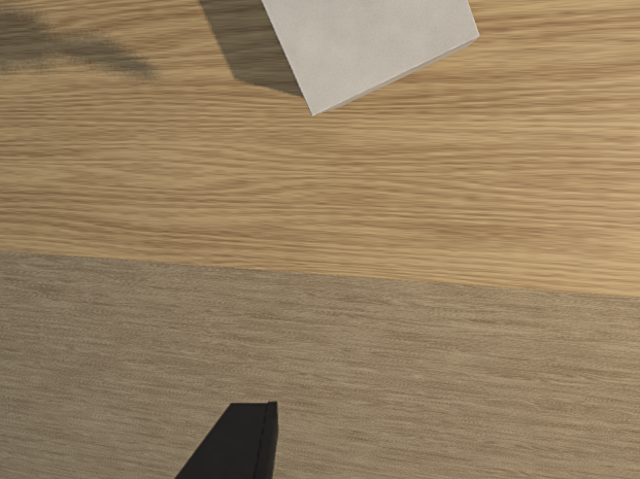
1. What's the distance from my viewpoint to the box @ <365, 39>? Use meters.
0.280
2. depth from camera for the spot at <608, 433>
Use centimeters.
139.0
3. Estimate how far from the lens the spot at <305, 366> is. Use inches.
61.3
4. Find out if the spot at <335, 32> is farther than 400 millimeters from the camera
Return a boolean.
false
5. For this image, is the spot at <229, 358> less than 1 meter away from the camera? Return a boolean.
false
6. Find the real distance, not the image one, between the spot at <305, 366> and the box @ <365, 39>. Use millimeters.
1390
